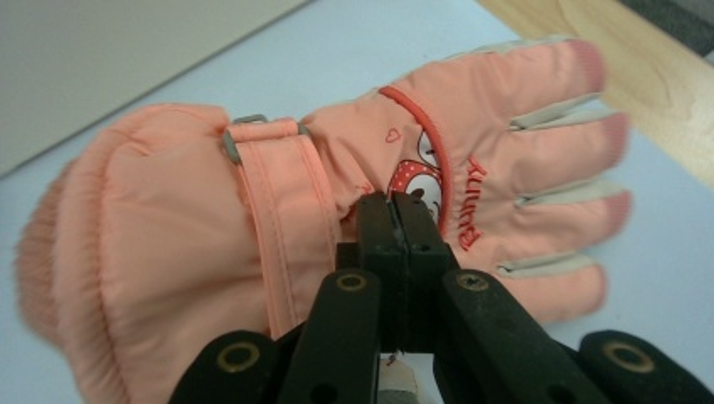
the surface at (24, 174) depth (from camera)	188 millimetres
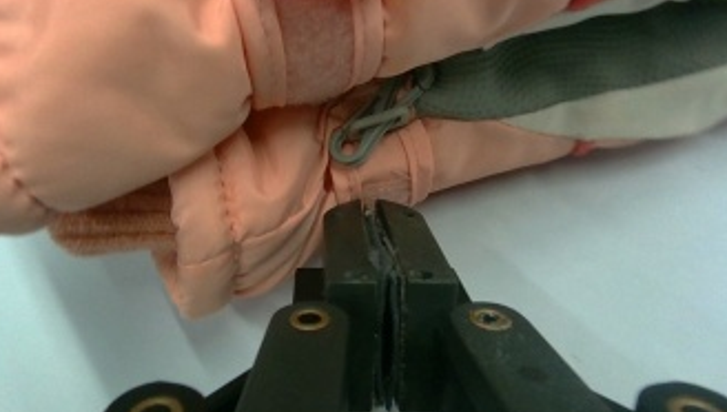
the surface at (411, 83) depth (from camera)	115 millimetres
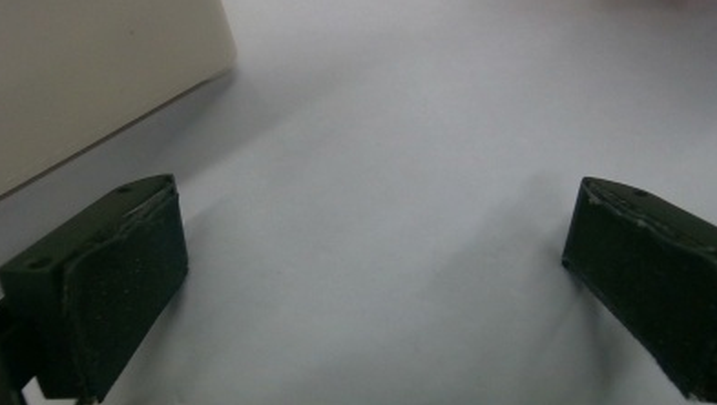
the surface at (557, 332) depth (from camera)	83 millimetres
